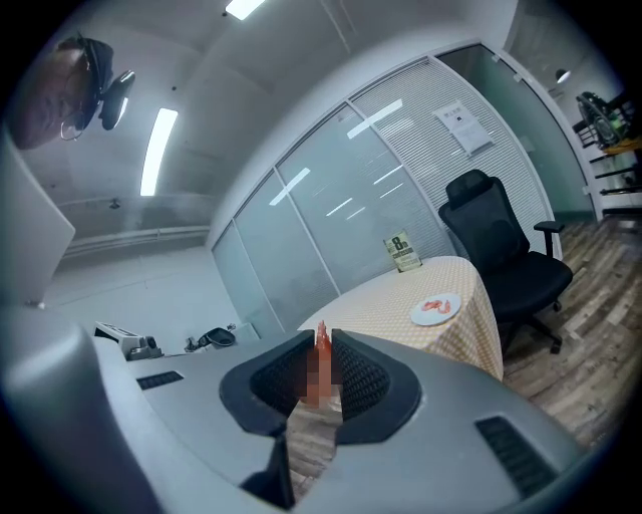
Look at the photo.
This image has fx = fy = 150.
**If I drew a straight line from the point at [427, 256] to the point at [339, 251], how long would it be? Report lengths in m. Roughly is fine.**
~0.78 m

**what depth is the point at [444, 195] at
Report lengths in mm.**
959 mm, roughly.

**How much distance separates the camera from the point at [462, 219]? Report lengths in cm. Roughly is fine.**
It's about 79 cm away.

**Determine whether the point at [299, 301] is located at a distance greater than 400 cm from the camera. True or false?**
False.

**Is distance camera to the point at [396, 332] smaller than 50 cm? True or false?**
True.

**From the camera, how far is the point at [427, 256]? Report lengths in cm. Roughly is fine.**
110 cm from the camera.

